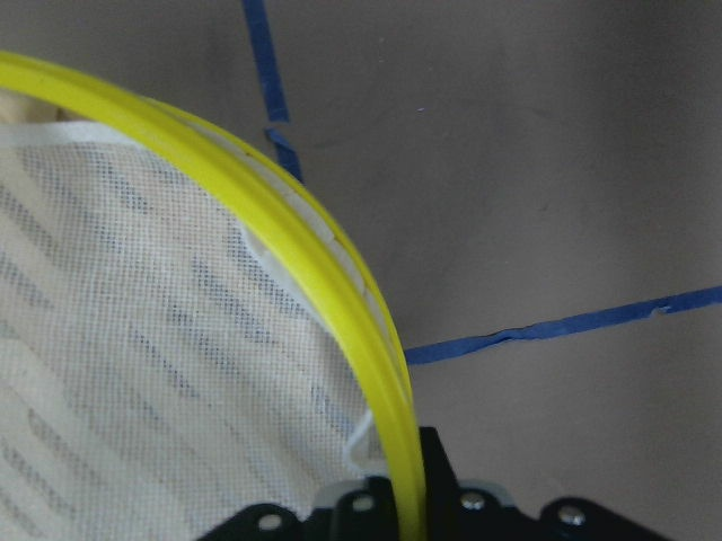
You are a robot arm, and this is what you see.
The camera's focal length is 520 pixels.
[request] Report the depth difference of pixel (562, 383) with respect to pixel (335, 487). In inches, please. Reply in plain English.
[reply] About 6.7 inches.
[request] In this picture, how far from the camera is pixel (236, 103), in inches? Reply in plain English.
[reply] Approximately 10.0 inches.
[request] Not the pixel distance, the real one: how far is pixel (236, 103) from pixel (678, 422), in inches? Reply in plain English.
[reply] It's about 11.7 inches.
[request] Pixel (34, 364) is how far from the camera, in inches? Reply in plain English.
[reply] That's 6.1 inches.
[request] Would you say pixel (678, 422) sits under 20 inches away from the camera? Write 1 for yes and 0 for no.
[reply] 1
